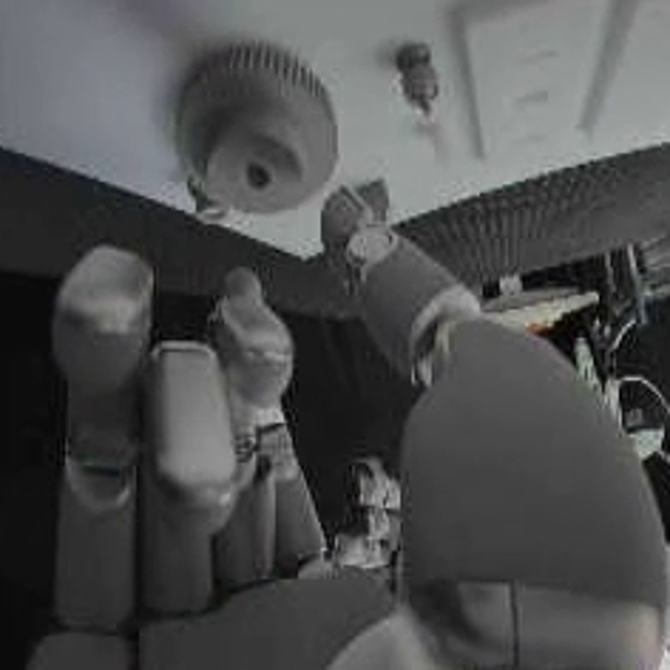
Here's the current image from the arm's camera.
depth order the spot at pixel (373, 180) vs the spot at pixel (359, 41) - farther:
The spot at pixel (373, 180)
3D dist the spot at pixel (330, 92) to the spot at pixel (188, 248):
17 centimeters
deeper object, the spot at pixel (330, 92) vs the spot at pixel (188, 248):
The spot at pixel (188, 248)
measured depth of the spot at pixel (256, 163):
13 centimeters
